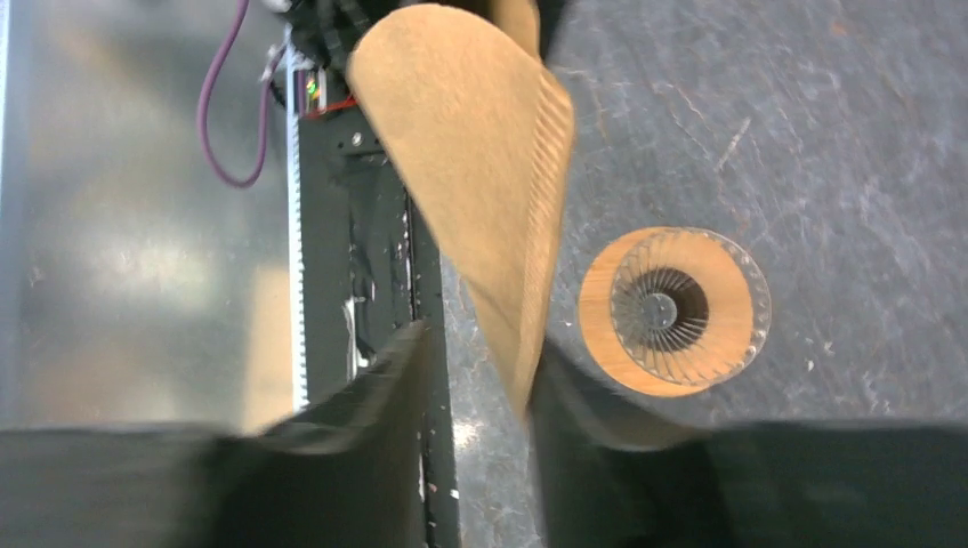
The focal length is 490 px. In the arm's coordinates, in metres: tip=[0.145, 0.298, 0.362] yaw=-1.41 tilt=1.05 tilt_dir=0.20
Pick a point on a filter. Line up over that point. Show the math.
Filter: pixel (674, 301)
Spot straight below the gripper: (501, 349)
Gap right in the picture ≈ 0.131 m
Gap up in the picture ≈ 0.031 m
Picture right, in the arm's axes = (cos(yaw), sin(yaw)) = (cos(-1.41), sin(-1.41)) = (0.160, -0.987)
Picture up, in the arm's axes = (-sin(yaw), cos(yaw)) = (0.987, 0.160)
Move = gap right * picture right + gap up * picture up = 0.131 * (0.160, -0.987) + 0.031 * (0.987, 0.160) = (0.052, -0.124) m
Target = tip + move = (0.145, 0.298) + (0.052, -0.124) = (0.197, 0.174) m
Length of the move = sqrt(0.052^2 + (-0.124)^2) = 0.134 m
Lined up before the move (within 0.02 m)? 0.134 >= 0.02, so no
